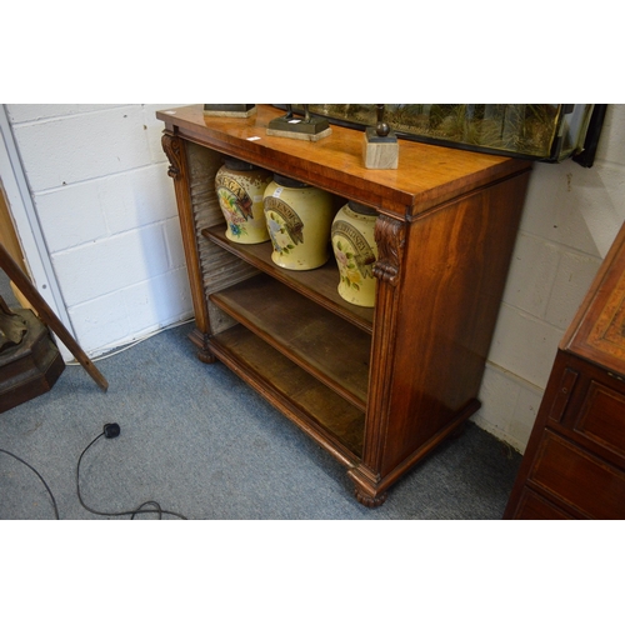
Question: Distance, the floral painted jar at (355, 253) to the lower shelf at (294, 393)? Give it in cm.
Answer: 70.0 cm

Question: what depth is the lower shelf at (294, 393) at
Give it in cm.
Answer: 276.0 cm

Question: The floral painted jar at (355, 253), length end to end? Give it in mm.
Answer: 295 mm

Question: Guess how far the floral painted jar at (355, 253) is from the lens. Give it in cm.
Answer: 225.4 cm

